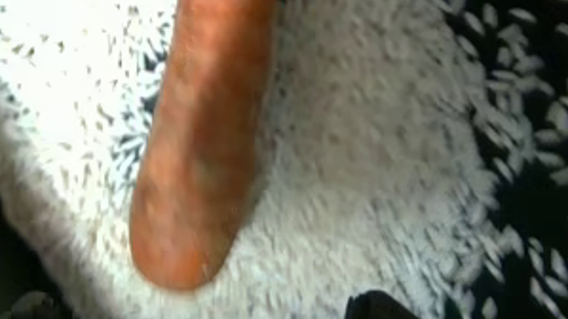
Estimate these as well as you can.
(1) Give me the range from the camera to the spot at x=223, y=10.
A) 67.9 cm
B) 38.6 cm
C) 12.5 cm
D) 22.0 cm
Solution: C
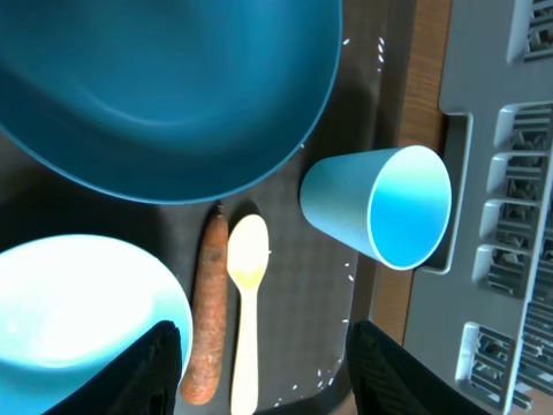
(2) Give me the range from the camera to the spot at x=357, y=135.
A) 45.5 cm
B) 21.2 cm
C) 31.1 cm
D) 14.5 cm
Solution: C
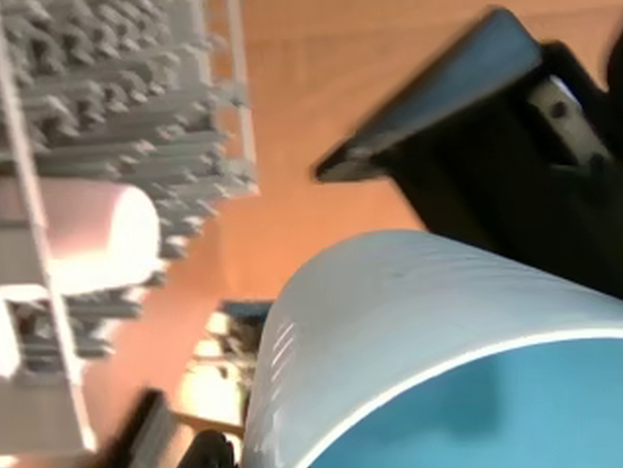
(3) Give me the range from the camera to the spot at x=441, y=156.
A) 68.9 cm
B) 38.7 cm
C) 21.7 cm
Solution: C
